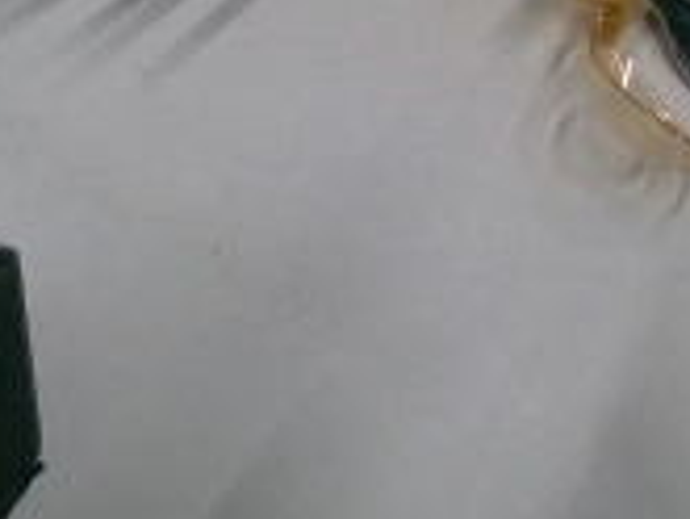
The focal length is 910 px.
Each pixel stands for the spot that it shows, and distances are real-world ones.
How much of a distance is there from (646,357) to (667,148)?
0.046 m

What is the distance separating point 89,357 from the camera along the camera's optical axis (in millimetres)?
139

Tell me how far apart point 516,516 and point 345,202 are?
0.061 m

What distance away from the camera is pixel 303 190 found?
16.1 cm

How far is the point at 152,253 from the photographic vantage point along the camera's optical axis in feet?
0.495

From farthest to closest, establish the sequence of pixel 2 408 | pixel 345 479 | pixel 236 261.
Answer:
1. pixel 236 261
2. pixel 345 479
3. pixel 2 408

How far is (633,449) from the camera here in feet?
0.443

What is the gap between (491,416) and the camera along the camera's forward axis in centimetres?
13.7

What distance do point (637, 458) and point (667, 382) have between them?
0.015m

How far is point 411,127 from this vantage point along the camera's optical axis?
0.560 feet

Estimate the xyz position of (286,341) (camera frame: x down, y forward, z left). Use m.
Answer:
(0.013, 0.143, 0.009)

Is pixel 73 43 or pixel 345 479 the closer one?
pixel 345 479

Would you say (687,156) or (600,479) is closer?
(600,479)

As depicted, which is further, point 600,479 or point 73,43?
point 73,43

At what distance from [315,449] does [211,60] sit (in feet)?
0.274

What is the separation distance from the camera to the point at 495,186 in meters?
0.164

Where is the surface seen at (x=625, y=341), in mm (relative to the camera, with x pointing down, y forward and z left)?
(13, 146, -46)

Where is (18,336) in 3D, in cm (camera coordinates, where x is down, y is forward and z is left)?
(0.7, 8.3, 2.9)

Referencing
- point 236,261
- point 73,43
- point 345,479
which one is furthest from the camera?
point 73,43

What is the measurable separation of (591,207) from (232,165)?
65mm

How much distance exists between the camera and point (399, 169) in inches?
6.48

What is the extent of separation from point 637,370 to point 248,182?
7.3cm

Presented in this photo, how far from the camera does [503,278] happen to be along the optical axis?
5.98 inches
